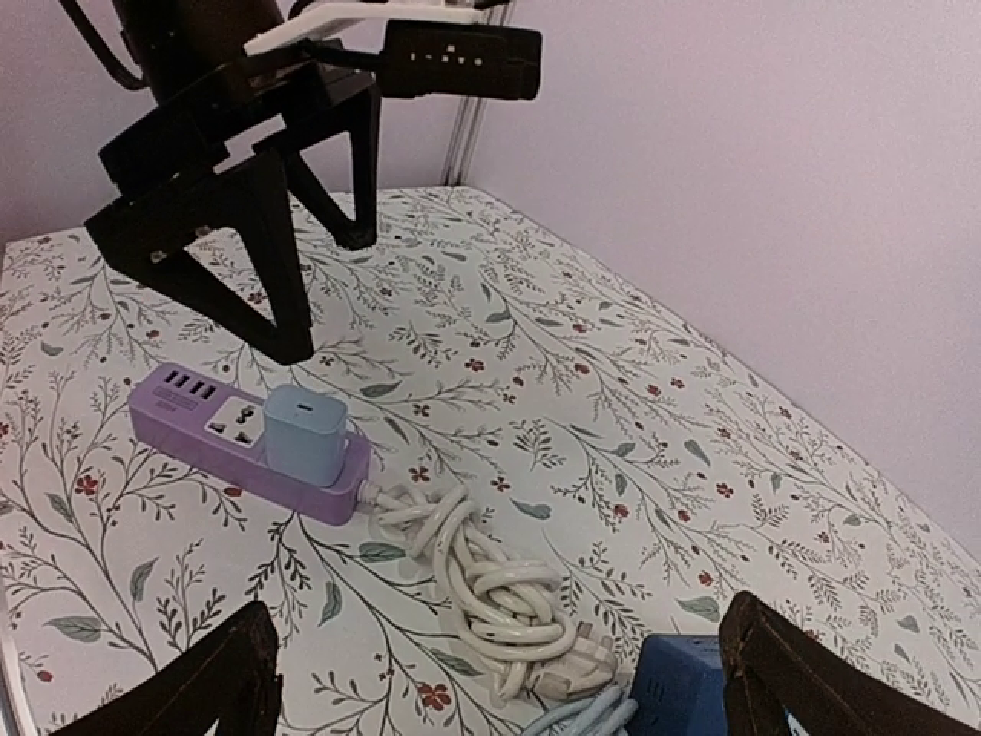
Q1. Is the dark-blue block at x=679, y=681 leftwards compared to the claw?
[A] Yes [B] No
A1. [B]

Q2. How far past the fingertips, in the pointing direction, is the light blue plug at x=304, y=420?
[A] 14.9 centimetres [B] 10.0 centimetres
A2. [A]

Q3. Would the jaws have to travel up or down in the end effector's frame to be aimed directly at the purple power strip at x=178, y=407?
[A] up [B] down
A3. [B]

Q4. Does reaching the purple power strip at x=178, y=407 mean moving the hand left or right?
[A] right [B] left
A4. [B]

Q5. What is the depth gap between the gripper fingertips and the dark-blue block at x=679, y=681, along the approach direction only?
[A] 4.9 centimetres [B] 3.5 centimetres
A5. [A]

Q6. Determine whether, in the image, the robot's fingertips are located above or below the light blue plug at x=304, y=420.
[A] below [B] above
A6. [A]

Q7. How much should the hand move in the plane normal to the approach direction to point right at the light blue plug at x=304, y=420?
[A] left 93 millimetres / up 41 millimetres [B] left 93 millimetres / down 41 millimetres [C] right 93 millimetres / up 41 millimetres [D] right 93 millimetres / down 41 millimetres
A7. [B]

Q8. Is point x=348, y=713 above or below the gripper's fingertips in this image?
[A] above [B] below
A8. [B]

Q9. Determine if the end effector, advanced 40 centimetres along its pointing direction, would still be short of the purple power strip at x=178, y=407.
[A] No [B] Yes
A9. [A]

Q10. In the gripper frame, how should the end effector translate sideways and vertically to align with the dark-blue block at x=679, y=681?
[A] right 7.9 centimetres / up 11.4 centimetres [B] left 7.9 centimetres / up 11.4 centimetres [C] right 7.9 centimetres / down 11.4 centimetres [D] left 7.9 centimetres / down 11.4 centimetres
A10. [C]

